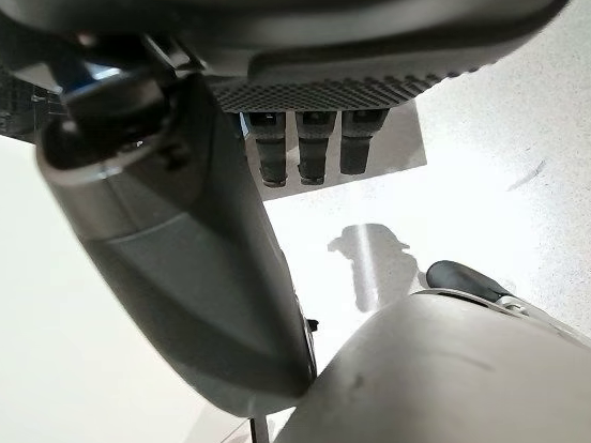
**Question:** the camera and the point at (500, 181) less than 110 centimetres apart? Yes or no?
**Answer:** yes

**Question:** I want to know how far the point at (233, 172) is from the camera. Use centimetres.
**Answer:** 6.4

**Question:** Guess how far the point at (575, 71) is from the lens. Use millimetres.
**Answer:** 555

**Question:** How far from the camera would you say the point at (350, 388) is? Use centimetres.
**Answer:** 9.4

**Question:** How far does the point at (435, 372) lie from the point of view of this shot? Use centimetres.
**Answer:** 10.9

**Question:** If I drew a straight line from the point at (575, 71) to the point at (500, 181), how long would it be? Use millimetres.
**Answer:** 210

